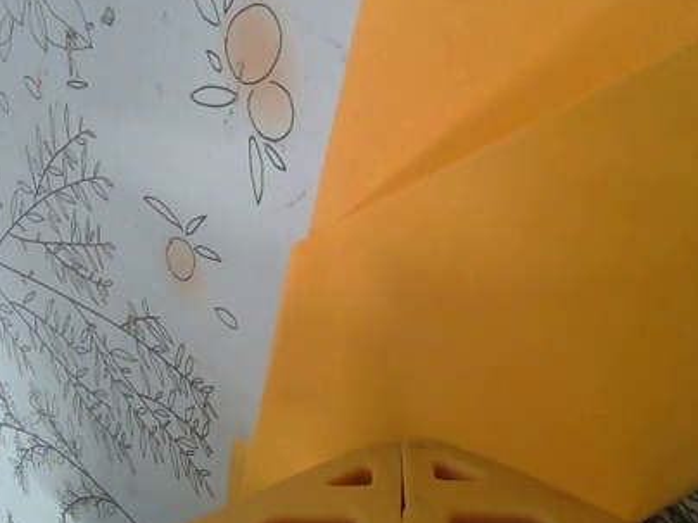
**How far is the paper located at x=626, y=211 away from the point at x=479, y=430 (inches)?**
roughly 1.3 inches

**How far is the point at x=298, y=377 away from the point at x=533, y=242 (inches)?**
roughly 1.8 inches

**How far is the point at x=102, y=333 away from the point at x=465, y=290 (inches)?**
roughly 3.8 inches

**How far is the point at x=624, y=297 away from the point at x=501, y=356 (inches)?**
roughly 0.7 inches

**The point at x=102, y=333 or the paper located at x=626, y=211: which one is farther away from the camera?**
The point at x=102, y=333, by depth.

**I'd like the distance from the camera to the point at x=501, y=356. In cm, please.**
Depth: 7.7 centimeters.

